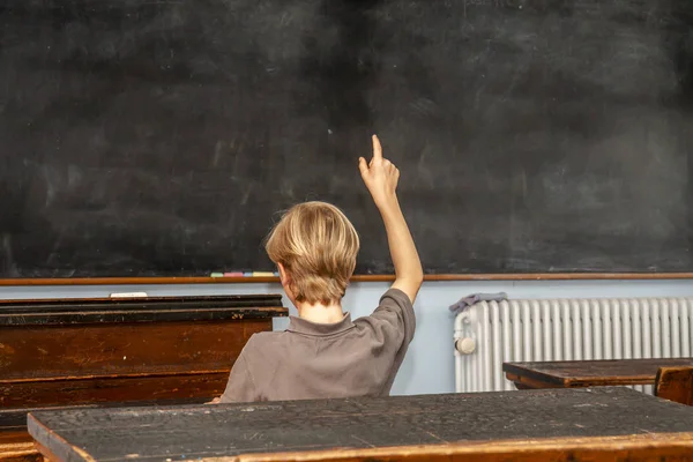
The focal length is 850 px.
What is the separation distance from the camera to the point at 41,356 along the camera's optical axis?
300cm

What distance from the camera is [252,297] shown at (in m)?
3.41

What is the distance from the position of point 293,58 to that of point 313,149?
426mm

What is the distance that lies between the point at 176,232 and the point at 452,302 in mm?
1355

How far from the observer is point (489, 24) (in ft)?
13.6

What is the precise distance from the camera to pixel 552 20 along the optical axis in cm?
425

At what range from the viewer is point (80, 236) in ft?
11.6

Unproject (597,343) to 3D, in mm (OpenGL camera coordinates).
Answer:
(1203, -539, -4066)

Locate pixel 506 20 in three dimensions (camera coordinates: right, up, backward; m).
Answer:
(0.79, 1.04, -4.18)

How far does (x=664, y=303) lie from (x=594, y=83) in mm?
1151

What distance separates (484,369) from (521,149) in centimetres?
109

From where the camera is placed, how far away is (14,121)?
3.50 meters

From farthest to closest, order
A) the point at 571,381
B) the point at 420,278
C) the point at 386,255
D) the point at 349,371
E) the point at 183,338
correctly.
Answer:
the point at 386,255 > the point at 183,338 > the point at 571,381 > the point at 420,278 > the point at 349,371

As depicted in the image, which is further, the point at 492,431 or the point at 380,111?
the point at 380,111

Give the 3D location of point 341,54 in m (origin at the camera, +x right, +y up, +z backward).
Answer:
(-0.02, 0.82, -3.94)

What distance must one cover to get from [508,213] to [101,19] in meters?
2.08

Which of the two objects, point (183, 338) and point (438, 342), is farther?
point (438, 342)

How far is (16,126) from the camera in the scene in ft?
11.5

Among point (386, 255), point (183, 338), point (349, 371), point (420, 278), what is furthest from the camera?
point (386, 255)

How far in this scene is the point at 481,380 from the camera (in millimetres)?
3939

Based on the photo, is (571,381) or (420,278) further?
(571,381)

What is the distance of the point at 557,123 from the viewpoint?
424 centimetres

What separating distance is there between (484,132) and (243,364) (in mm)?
2859
